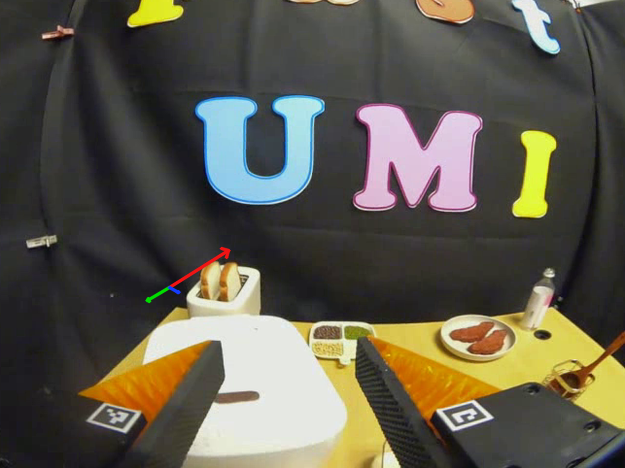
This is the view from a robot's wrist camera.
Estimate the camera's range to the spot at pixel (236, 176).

76.3 centimetres

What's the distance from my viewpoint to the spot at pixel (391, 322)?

87.3 centimetres

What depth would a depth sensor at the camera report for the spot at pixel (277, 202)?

78.3 centimetres

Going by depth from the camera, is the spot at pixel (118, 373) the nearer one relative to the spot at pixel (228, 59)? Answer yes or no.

Yes

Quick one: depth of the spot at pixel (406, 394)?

9.2 centimetres

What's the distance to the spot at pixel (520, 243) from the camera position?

82.8 centimetres

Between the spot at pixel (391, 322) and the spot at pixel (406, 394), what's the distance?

84.0 centimetres

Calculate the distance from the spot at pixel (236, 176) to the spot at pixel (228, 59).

35.8 centimetres

